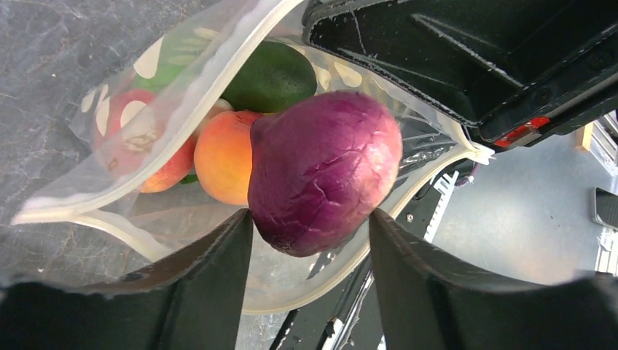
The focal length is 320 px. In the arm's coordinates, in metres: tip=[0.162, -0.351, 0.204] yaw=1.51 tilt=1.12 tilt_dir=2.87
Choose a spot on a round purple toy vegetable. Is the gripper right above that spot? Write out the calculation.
Round purple toy vegetable: pixel (327, 145)
Where the gripper would land: (310, 215)
Error right in the image ≈ -0.013 m (measured parallel to the ground, though from here the point appears right of the landing spot)
Error up in the image ≈ 0.021 m
Image right, in the arm's axes = (cos(yaw), sin(yaw)) = (cos(1.51), sin(1.51)) = (0.061, 0.998)
Image up, in the arm's axes = (-sin(yaw), cos(yaw)) = (-0.998, 0.061)
Move = error right * image right + error up * image up = -0.013 * (0.061, 0.998) + 0.021 * (-0.998, 0.061) = (-0.022, -0.012) m
Goal = tip + move = (0.162, -0.351) + (-0.022, -0.012) = (0.140, -0.363) m
Distance to move = sqrt((-0.022)^2 + (-0.012)^2) = 0.025 m
Lined up (within 0.02 m)? 0.025 >= 0.02, so no
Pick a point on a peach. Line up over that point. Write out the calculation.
Peach: pixel (221, 157)
Where the gripper would land: (310, 215)
Error right in the image ≈ -0.032 m
Error up in the image ≈ 0.045 m
Image right, in the arm's axes = (cos(yaw), sin(yaw)) = (cos(1.51), sin(1.51)) = (0.061, 0.998)
Image up, in the arm's axes = (-sin(yaw), cos(yaw)) = (-0.998, 0.061)
Move = error right * image right + error up * image up = -0.032 * (0.061, 0.998) + 0.045 * (-0.998, 0.061) = (-0.047, -0.029) m
Goal = tip + move = (0.162, -0.351) + (-0.047, -0.029) = (0.115, -0.380) m
Distance to move = sqrt((-0.047)^2 + (-0.029)^2) = 0.055 m
Already lined up (within 0.02 m)? 0.055 >= 0.02, so no
